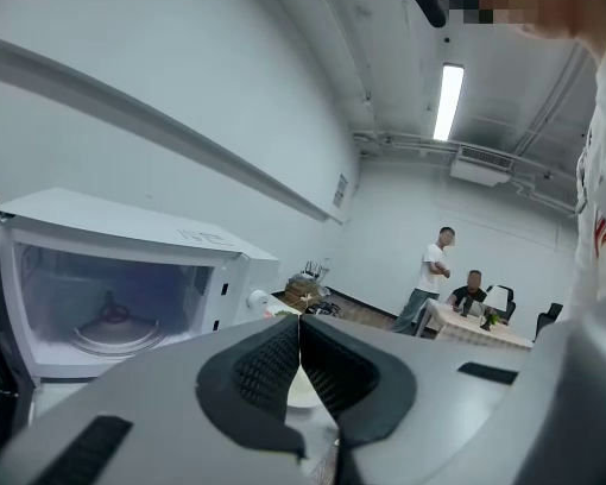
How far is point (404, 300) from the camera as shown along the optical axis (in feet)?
9.88

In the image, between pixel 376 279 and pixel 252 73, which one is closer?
pixel 252 73

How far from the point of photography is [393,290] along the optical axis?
311.3 cm

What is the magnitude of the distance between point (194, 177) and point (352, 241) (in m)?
3.03

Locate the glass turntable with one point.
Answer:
(114, 332)

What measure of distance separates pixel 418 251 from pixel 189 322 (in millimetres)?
3519

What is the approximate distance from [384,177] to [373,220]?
0.91m

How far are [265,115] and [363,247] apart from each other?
2.86 m

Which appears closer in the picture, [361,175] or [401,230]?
[401,230]

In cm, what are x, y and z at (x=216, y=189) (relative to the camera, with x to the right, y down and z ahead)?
(-71.3, -43.2, 135.2)

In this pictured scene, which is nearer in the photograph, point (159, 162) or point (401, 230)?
point (159, 162)

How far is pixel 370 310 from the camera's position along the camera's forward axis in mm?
3203

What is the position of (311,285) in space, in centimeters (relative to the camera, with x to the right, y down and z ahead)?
(13.9, 67.5, 275.7)

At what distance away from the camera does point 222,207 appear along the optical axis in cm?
145.6

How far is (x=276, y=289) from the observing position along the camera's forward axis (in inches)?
100.10

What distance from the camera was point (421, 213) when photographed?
2.97 meters

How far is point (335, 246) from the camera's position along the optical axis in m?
3.68

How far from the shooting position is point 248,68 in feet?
3.28
